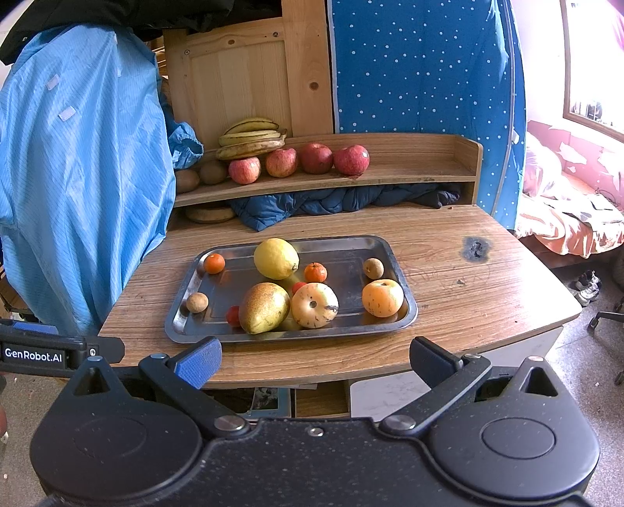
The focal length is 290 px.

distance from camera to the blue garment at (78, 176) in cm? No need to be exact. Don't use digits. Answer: Thirty-two centimetres
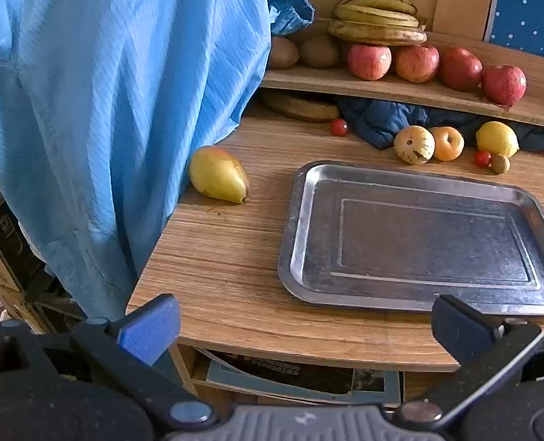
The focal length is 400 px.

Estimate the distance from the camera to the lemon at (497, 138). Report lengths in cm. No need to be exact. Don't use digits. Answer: Forty-seven centimetres
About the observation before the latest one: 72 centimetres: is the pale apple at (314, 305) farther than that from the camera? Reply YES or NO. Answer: NO
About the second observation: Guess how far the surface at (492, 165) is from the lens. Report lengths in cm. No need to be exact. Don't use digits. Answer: Forty-seven centimetres
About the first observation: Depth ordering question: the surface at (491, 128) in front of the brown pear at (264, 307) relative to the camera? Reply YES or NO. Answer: NO
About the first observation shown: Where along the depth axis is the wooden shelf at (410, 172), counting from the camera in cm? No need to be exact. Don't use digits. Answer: Fifty-six centimetres
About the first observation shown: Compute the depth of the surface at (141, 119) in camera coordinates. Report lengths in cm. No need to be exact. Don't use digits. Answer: Forty-five centimetres
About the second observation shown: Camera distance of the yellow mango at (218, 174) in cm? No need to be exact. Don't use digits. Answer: Forty centimetres
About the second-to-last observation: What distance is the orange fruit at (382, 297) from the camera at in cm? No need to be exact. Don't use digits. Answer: Thirty-one centimetres
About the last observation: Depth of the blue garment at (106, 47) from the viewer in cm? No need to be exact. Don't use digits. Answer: Thirty centimetres
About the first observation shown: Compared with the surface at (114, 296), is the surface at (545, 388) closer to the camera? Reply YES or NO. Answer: YES
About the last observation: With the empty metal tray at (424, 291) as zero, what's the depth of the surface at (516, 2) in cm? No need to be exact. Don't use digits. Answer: Thirteen centimetres
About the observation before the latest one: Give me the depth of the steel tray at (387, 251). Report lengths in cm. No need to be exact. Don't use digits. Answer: Forty-two centimetres
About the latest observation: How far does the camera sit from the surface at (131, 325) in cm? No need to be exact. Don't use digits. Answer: Ten centimetres
